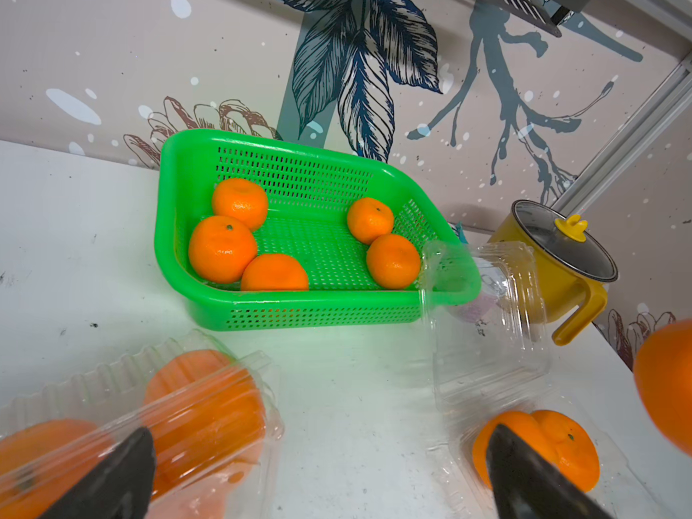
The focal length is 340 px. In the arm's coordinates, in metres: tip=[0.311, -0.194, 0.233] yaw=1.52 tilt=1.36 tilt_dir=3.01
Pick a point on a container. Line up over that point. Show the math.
Container: at (215, 475)
Where the gripper would land: below the image
Error right in the image ≈ -0.018 m
Error up in the image ≈ 0.019 m
Image right, in the arm's axes = (cos(yaw), sin(yaw)) = (cos(1.52), sin(1.52)) = (0.051, 0.999)
Image up, in the arm's axes = (-sin(yaw), cos(yaw)) = (-0.999, 0.051)
Move = error right × image right + error up × image up = -0.018 × (0.051, 0.999) + 0.019 × (-0.999, 0.051) = (-0.020, -0.017) m
Goal = tip + move = (0.311, -0.194) + (-0.020, -0.017) = (0.291, -0.211) m
Distance to move = √((-0.020)² + (-0.017)²) = 0.026 m
Already lined up (within 0.02 m)? 0.026 ≥ 0.02, so no
